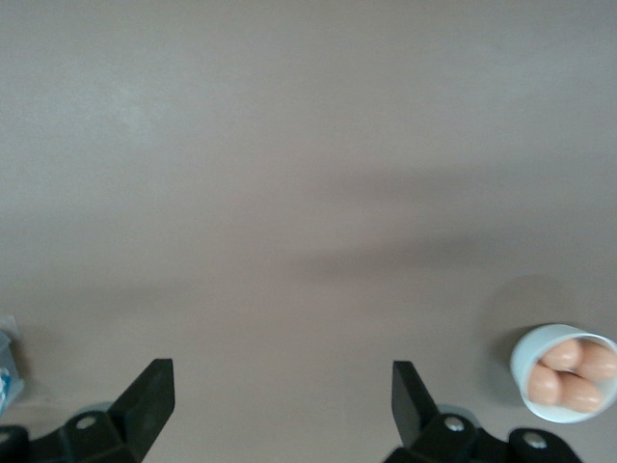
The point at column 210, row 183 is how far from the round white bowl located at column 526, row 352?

412 millimeters

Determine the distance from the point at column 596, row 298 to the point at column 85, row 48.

632 millimeters

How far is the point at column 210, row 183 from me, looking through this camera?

399 millimeters

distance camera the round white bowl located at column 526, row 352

436 millimeters

